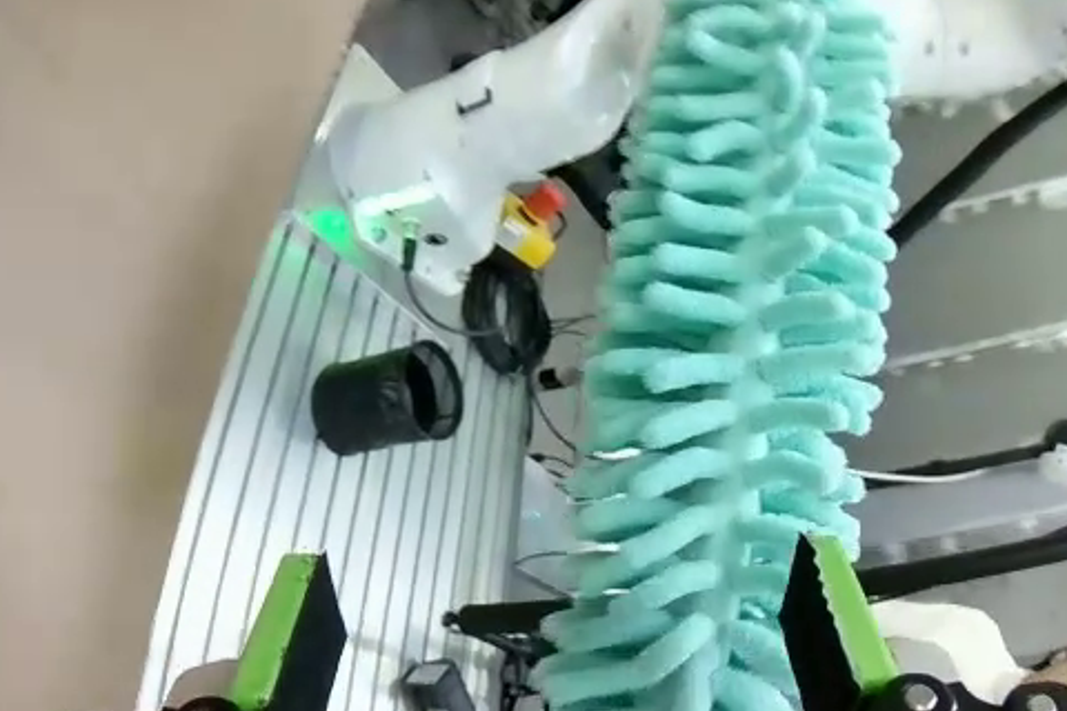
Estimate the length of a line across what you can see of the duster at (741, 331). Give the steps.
Real size ≈ 7.1 cm
Edges: (603, 309), (884, 354)
Size in the image = sqrt((884 - 603)^2 + (354 - 309)^2) = 285 px
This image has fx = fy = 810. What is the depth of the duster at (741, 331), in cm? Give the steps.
Depth = focal length * real size / size in the image = 810 * 7.1 / 285 = 20.2 cm
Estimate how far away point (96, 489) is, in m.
0.323
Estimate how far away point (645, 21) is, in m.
0.589
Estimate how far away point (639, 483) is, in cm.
18.0
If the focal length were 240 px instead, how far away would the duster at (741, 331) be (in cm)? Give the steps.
Depth = focal length * real size / size in the image = 240 * 7.1 / 285 = 6.0 cm
